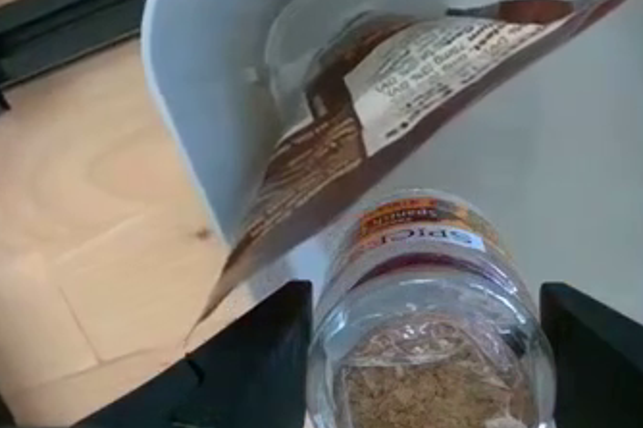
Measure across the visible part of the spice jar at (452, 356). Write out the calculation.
Real size ~ 3.5 cm
Edge pixels: (318, 326), (553, 379)
Size in pixels = sqrt((553 - 318)**2 + (379 - 326)**2) = 241 px
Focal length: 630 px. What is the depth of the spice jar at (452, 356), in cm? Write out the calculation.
Depth = focal length * real size / size in pixels = 630 * 3.5 / 241 = 9.1 cm
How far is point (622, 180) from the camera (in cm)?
20.4
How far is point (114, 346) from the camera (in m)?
0.223
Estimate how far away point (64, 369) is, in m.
0.225
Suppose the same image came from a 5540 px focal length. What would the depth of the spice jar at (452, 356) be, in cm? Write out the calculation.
Depth = focal length * real size / size in pixels = 5540 * 3.5 / 241 = 80.5 cm
